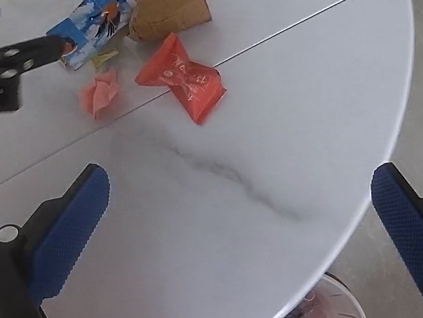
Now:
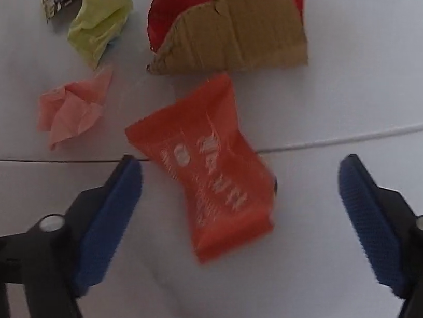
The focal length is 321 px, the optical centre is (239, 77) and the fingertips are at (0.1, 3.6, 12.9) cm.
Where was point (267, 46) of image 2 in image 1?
[188, 15]
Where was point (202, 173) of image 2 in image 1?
[181, 74]
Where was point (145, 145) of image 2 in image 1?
[148, 80]
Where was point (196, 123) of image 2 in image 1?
[168, 59]
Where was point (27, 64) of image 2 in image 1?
[57, 93]
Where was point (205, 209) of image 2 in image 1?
[189, 89]
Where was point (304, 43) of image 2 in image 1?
[208, 12]
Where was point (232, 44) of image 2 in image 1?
[172, 20]
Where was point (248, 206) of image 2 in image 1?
[207, 81]
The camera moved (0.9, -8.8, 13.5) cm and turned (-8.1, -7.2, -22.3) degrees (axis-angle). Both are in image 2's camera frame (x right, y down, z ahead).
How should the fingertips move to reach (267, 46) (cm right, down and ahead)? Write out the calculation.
In image 1: (188, 15)
Lens distortion: small
Corrected for the turn = (188, 15) rotated by (8.1, 7.2, 22.3) degrees = (264, -40)
Parallax in y = -40 − 46 = -86 px
Pixels from centre = -40 − 77 = -117 px
Depth = (focal length × move down − pixels from centre × move ahead) ÷ parallax = (321 × (-8.8) − (-117) × 13.5) ÷ (-86) = (-2824.8 − (-1579.5)) ÷ (-86) = -1245.3 ÷ (-86) = 14.5 cm
Right of the camera = (x − centre x) × depth ÷ focal length = (267 − 239) × 14.5 ÷ 321 = 1.3 cm
Down from the camera = (y − centre y) × depth ÷ focal length = (46 − 77) × 14.5 ÷ 321 = -1.4 cm
From the fingertips = (right, down, depth) − fingertips = (1.3, -1.4, 14.5) − (0.1, 3.6, 12.9) = (1.2, -5.0, 1.6) cm
Would closing now pinch that exact spot? no
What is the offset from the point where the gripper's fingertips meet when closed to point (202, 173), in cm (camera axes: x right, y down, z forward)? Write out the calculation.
In image 1: (181, 74)
Lens distortion: small
Corrected for the turn = (181, 74) rotated by (8.1, 7.2, 22.3) degrees = (235, 15)
Parallax in y = 15 − 173 = -158 px
Pixels from centre = 15 − 77 = -62 px
Depth = (focal length × move down − pixels from centre × move ahead) ÷ parallax = (321 × (-8.8) − (-62) × 13.5) ÷ (-158) = (-2824.8 − (-837)) ÷ (-158) = -1987.8 ÷ (-158) = 12.6 cm
Right of the camera = (x − centre x) × depth ÷ focal length = (202 − 239) × 12.6 ÷ 321 = -1.5 cm
Down from the camera = (y − centre y) × depth ÷ focal length = (173 − 77) × 12.6 ÷ 321 = 3.8 cm
From the fingertips = (right, down, depth) − fingertips = (-1.5, 3.8, 12.6) − (0.1, 3.6, 12.9) = (-1.6, 0.2, -0.3) cm
Would closing now pinch that exact spot? yes
